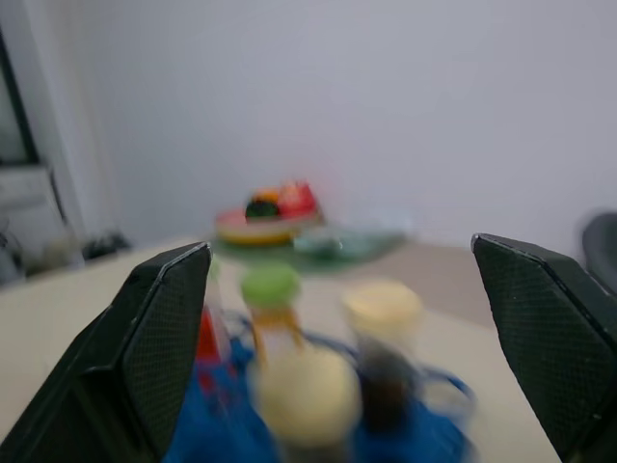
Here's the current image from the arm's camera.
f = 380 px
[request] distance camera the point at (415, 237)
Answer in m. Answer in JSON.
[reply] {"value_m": 0.631}
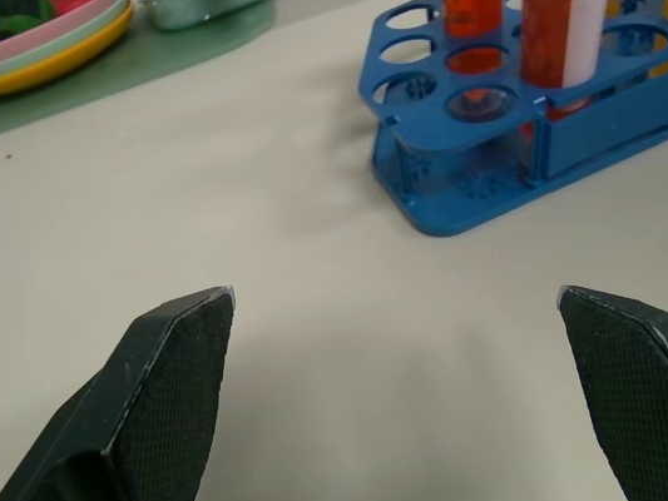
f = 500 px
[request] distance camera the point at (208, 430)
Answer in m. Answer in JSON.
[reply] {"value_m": 0.085}
